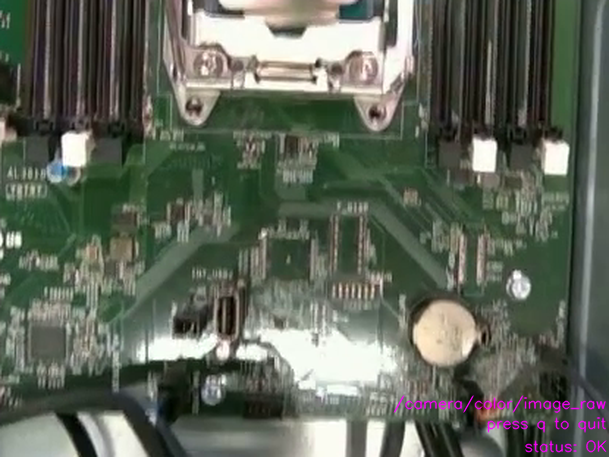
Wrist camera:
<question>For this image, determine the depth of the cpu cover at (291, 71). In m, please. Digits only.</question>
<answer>0.171</answer>
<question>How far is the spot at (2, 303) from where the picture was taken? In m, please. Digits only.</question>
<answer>0.188</answer>
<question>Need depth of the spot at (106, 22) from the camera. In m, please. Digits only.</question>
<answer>0.174</answer>
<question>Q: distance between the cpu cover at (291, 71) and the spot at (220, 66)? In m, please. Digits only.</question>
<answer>0.021</answer>
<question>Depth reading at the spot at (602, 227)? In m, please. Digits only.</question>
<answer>0.163</answer>
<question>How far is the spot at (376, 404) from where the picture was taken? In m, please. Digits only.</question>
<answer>0.186</answer>
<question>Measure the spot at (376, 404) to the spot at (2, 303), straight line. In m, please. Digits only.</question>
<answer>0.121</answer>
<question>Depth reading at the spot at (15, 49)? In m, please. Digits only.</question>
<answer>0.169</answer>
